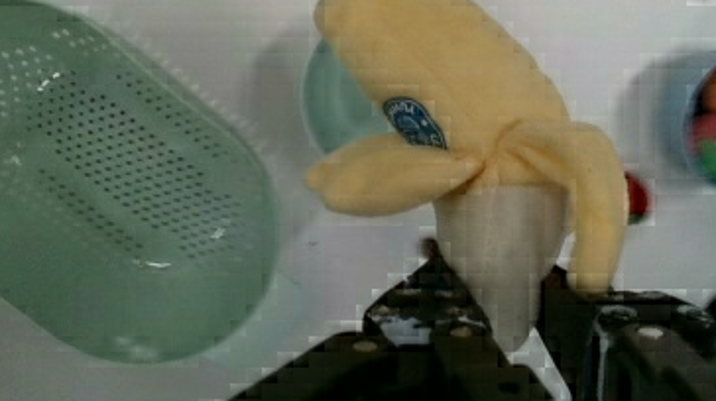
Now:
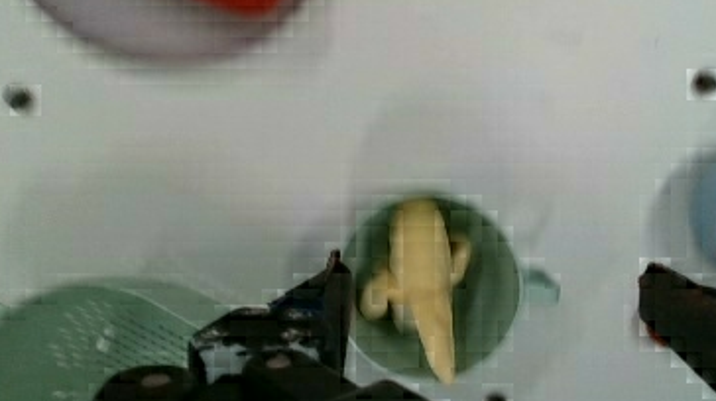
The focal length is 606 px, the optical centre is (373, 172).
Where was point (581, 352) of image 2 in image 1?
out of view
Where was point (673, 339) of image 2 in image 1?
on the gripper
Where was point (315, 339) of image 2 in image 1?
on the gripper
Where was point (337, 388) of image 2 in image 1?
on the gripper
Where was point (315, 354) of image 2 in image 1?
on the gripper
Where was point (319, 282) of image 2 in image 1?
on the gripper
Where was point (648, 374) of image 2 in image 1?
out of view
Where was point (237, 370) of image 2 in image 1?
on the gripper
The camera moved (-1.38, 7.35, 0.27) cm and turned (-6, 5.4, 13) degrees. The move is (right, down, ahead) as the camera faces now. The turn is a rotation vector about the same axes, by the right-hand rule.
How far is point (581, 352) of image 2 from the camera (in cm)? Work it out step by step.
Same point in image 1: out of view, so can't triangulate
Depth: about 42.8 cm
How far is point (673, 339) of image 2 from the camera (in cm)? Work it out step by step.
Same point in image 1: it moves with the camera, so can't triangulate
Depth: about 14.9 cm
